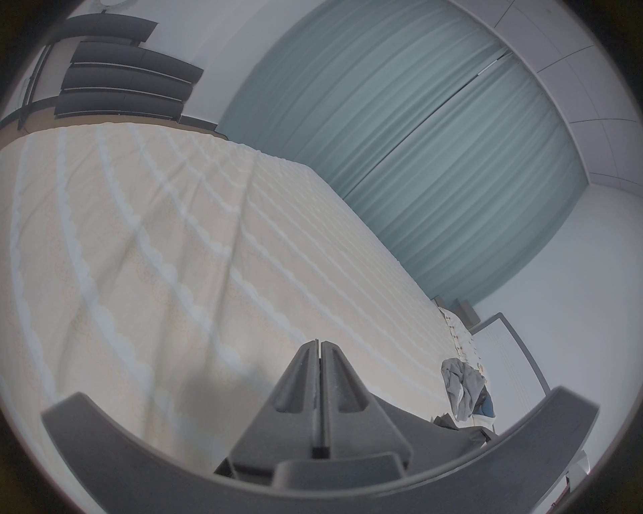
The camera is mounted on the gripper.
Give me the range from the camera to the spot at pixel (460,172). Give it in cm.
99.7
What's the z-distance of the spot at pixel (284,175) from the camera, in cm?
61.9
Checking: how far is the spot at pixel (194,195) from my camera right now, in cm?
23.3
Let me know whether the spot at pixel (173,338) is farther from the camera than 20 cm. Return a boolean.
false
